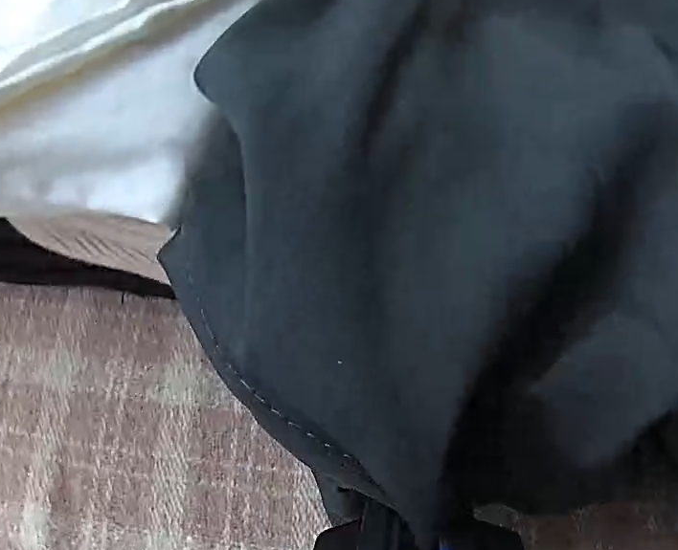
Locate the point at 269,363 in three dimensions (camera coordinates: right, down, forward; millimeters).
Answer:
(-13, 16, 106)

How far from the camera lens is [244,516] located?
158mm

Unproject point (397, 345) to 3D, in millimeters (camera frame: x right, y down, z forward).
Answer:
(11, 13, 106)

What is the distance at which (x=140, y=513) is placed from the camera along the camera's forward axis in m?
0.156

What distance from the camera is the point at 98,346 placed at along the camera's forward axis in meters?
0.182

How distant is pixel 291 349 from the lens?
106 mm

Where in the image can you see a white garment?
(0, 38)

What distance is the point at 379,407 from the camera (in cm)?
10.2

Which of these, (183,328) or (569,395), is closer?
(569,395)

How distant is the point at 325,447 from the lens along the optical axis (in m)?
0.105

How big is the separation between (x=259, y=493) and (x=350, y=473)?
0.069 metres

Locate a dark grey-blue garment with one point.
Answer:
[575, 210]

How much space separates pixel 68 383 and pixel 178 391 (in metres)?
0.039

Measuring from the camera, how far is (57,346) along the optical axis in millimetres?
181

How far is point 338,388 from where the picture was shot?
0.338 ft

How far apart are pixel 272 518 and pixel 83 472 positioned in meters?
0.060

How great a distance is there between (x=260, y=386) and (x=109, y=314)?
0.102 metres

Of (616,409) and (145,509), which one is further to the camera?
(145,509)
